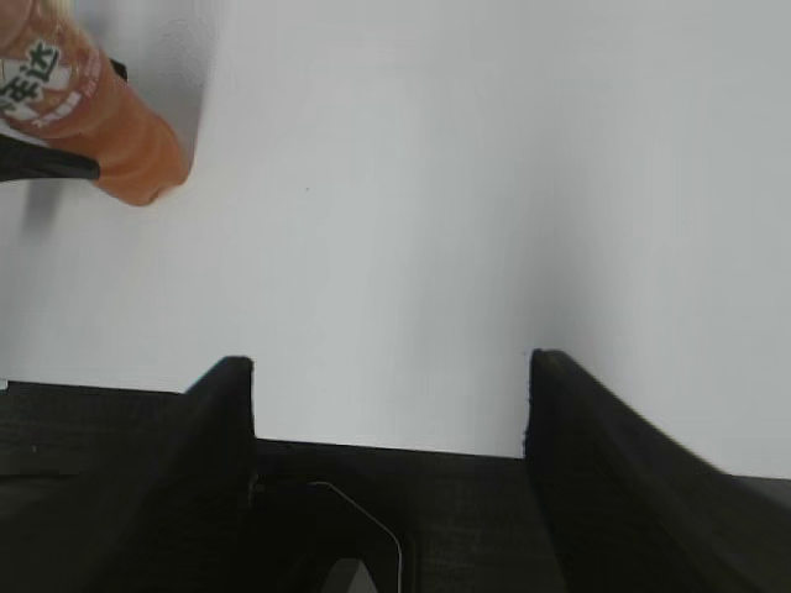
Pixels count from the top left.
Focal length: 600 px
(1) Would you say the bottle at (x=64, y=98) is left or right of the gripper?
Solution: For the bottle at (x=64, y=98), it's left.
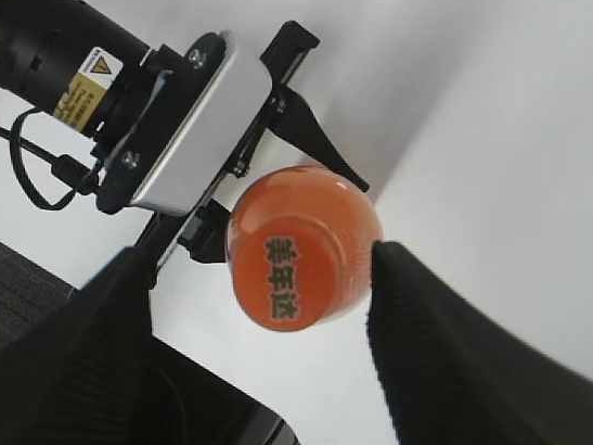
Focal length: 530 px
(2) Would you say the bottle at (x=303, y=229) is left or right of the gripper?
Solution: For the bottle at (x=303, y=229), it's right.
